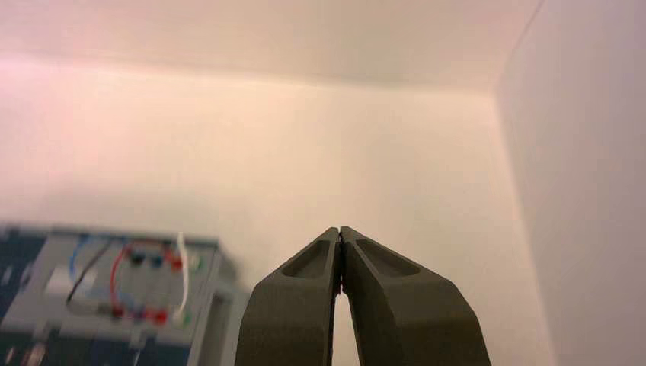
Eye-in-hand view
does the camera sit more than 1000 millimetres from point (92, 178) no
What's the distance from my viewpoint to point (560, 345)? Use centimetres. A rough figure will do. 39 centimetres
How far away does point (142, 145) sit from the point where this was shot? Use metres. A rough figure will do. 0.54 metres
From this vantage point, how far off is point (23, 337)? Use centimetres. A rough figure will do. 32 centimetres
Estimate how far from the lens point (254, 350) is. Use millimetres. 69 millimetres
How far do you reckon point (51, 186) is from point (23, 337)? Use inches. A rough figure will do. 10 inches
